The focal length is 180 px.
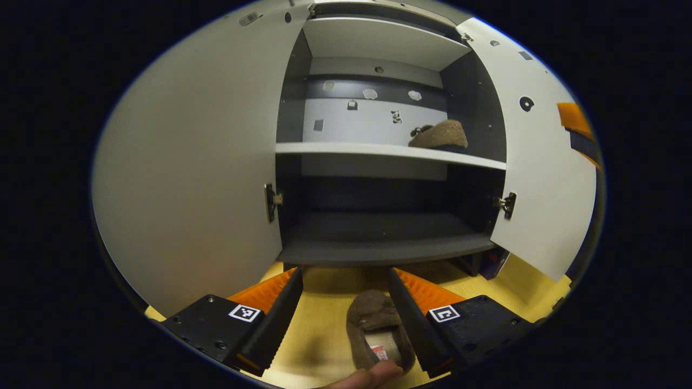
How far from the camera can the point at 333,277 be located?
0.354 m

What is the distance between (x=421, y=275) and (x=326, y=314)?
241 millimetres

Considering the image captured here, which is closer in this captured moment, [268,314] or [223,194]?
[268,314]

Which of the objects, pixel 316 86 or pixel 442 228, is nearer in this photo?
pixel 442 228

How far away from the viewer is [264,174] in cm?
20.3

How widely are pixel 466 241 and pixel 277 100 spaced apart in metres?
0.447

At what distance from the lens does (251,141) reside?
164 millimetres

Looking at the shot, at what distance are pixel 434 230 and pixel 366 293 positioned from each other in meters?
0.214

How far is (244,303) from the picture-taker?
0.245 ft

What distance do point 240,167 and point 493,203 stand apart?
0.460 meters

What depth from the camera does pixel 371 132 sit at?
1.583 feet

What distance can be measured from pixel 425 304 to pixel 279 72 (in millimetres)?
346

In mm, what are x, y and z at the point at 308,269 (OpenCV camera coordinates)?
(-91, 198, 382)

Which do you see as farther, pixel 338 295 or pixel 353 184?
pixel 353 184

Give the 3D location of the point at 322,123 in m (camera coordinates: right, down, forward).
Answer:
(-0.069, -0.253, 0.472)

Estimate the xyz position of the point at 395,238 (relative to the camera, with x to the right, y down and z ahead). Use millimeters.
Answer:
(97, 90, 319)

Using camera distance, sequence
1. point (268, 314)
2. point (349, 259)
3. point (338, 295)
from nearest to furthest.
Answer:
point (268, 314) → point (349, 259) → point (338, 295)

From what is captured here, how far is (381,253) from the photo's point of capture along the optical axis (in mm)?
267

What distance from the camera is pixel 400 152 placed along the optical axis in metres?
0.243

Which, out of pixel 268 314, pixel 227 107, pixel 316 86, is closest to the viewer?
pixel 268 314

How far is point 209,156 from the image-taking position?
0.103 m

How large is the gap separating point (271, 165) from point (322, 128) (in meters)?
0.315

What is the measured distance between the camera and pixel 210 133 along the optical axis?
0.097 metres
